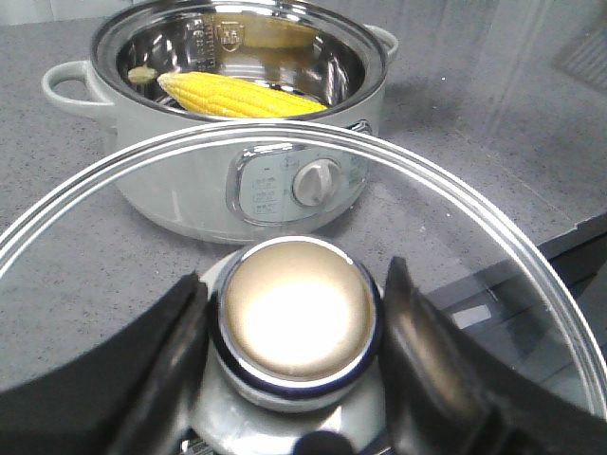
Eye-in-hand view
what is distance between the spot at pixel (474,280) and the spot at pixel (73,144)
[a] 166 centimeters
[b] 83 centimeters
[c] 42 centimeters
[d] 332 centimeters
[c]
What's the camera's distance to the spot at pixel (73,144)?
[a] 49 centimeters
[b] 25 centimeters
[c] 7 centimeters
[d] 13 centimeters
[a]
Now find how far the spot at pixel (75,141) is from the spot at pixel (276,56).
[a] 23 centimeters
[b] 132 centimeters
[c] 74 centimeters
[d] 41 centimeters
[a]
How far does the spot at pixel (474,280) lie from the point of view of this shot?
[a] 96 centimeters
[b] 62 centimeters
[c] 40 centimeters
[c]
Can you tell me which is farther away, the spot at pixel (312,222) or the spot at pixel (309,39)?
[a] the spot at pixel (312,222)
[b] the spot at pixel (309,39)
[b]
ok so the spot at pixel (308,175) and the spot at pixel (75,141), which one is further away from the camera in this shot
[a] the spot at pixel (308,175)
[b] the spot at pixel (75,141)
[b]
